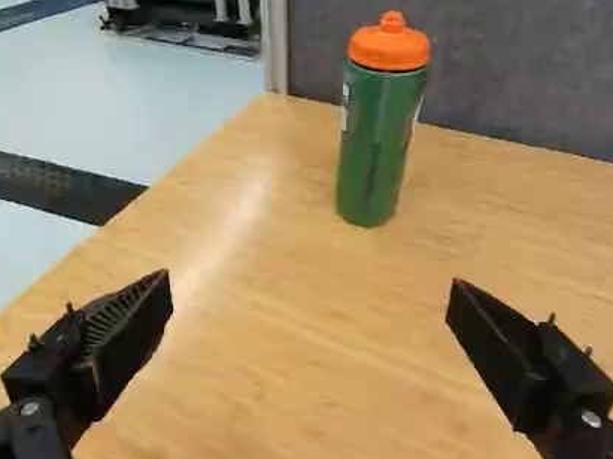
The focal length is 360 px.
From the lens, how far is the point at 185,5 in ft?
8.18

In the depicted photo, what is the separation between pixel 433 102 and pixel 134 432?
59.7 centimetres

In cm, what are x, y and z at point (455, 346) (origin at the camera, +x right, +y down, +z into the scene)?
(13.0, 10.2, 31.8)

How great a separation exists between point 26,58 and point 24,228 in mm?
1988

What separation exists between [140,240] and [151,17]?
2.95 m

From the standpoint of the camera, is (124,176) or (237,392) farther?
(124,176)

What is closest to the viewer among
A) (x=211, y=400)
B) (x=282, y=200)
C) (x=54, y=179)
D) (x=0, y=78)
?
(x=211, y=400)

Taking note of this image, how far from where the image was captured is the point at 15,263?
1.24 metres

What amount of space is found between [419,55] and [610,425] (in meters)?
0.27

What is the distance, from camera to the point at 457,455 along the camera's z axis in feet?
0.86

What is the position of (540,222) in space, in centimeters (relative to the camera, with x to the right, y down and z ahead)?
(28.4, -0.9, 42.9)

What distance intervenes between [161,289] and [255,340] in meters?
0.16

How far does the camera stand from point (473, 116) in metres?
0.58

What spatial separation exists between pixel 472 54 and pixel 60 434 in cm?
62.1

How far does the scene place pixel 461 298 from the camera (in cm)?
17.2

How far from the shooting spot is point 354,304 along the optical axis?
1.138 ft

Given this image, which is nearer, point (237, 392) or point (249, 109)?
point (237, 392)

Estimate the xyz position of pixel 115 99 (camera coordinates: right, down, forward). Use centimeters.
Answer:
(-115.0, -78.7, 207.7)

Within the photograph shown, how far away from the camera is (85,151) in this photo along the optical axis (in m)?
1.71

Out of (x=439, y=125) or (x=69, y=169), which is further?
(x=69, y=169)

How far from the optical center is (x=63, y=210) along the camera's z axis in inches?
56.10

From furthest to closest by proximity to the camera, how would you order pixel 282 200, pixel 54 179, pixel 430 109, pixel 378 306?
pixel 54 179, pixel 430 109, pixel 282 200, pixel 378 306

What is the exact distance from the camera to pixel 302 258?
1.263 ft
